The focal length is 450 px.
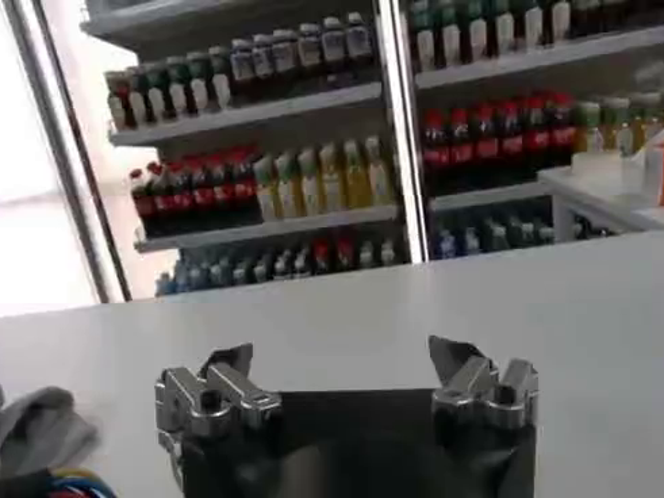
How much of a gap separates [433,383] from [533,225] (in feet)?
3.66

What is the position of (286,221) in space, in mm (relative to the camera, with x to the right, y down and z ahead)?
(-145, -86, 1414)

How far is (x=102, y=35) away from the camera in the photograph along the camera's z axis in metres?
1.47

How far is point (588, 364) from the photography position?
1.160 feet

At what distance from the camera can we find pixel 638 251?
0.56m

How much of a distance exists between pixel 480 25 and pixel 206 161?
36.23 inches

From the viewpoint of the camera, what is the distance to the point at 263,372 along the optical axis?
1.397 ft

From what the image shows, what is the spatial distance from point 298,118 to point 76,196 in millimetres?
1260

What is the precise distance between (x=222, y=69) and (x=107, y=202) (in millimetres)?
1151

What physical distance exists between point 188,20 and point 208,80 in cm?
23.1

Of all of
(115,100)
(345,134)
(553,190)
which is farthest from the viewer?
(345,134)

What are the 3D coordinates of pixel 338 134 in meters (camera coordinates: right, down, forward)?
(0.025, -0.425, 1.681)

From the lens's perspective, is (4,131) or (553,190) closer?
(553,190)

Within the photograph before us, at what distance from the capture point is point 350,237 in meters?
1.54

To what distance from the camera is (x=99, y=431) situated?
1.249 feet

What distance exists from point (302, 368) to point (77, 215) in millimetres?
2178

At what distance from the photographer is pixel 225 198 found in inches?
56.68

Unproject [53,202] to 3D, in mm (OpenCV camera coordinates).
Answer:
(-1404, -234, 2244)

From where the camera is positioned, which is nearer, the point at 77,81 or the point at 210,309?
the point at 210,309

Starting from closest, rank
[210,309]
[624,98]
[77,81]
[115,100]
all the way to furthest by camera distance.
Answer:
[210,309]
[624,98]
[115,100]
[77,81]

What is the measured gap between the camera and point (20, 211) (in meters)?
2.28

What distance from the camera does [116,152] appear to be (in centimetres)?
211.6

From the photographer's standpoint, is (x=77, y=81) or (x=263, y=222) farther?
(x=77, y=81)
